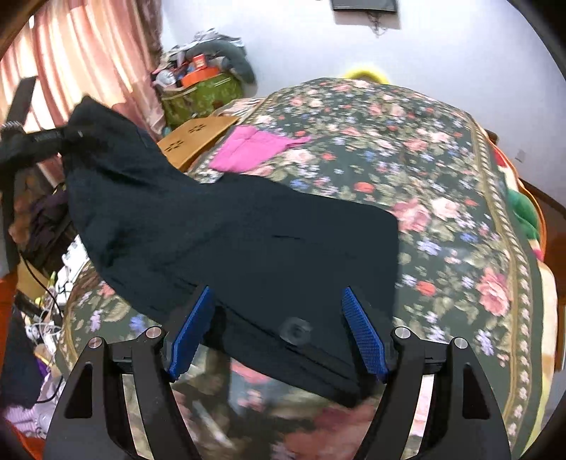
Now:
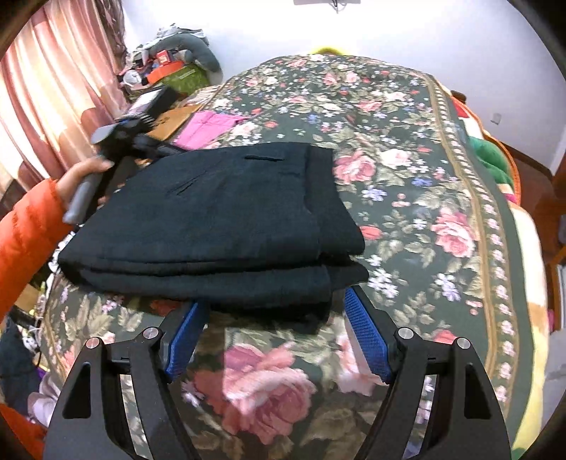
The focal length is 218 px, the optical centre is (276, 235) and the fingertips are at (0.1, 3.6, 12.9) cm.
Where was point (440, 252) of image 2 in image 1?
[482, 310]
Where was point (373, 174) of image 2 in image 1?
[426, 225]
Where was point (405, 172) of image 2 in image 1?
[454, 225]
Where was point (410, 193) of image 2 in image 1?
[460, 250]
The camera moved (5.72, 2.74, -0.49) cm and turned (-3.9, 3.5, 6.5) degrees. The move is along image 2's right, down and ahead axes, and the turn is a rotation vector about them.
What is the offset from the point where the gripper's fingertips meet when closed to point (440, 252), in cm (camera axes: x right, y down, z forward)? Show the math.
Same point in image 1: (482, 310)
Lens distortion: too large to triangulate
Depth ≈ 15.5 cm
Right of the camera ≈ 14.8 cm
Down from the camera ≈ 1.5 cm
From the fingertips = (right, down, depth) − fingertips = (14.8, 1.5, 15.5) − (0.1, 3.6, 12.9) = (14.7, -2.1, 2.6) cm
Between the fingers? no
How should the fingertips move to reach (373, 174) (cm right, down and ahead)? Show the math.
Same point in image 1: (426, 225)
Lens distortion: too large to triangulate
Depth ≈ 25.4 cm
Right of the camera ≈ 12.4 cm
Down from the camera ≈ -7.9 cm
From the fingertips = (right, down, depth) − fingertips = (12.4, -7.9, 25.4) − (0.1, 3.6, 12.9) = (12.3, -11.5, 12.5) cm
Between the fingers? no
